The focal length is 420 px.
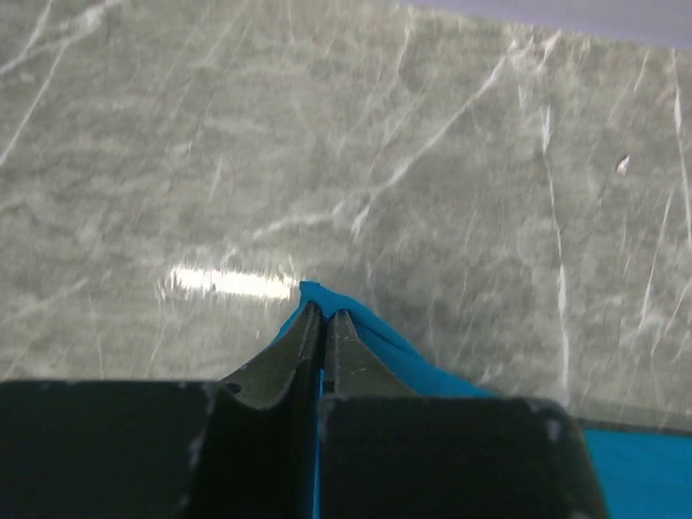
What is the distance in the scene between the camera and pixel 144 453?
0.03 m

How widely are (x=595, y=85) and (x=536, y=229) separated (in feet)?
0.37

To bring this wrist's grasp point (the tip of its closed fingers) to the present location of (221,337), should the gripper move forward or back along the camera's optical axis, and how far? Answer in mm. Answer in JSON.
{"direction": "forward", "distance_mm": 112}

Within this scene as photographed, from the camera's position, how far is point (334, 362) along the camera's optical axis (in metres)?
0.09

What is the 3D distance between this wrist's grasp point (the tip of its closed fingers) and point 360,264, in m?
0.12

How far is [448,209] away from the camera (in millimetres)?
279

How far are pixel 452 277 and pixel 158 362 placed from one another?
0.19 m

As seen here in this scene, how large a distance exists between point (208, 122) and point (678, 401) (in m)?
0.36

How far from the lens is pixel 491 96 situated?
11.32 inches

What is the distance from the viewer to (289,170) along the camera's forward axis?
273mm

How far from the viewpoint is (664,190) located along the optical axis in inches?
11.51

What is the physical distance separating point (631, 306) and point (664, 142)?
4.70 inches

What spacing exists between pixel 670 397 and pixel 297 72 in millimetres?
331

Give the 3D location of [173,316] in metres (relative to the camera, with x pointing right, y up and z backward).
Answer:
(-0.105, -0.033, -0.260)

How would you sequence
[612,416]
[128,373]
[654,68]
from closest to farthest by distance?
[128,373] < [612,416] < [654,68]

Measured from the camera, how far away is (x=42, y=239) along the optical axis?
10.14 inches

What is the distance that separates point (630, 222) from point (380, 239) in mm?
176

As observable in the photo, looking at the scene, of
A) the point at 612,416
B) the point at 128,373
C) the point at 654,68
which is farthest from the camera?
the point at 654,68

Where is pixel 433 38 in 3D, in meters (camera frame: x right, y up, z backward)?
(0.061, 0.153, -0.287)

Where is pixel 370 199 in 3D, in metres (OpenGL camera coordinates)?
(0.017, 0.041, -0.276)

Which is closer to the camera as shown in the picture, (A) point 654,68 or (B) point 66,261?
(B) point 66,261

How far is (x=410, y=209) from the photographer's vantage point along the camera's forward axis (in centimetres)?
27.7

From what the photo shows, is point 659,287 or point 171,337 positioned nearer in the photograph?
point 171,337

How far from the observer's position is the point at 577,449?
0.103 ft

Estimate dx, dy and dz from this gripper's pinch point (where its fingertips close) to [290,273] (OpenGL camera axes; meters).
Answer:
(-0.028, 0.011, -0.119)

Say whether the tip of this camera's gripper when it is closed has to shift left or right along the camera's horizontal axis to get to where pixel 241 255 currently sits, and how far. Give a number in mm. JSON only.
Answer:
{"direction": "left", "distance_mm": 59}

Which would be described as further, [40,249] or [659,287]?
[659,287]
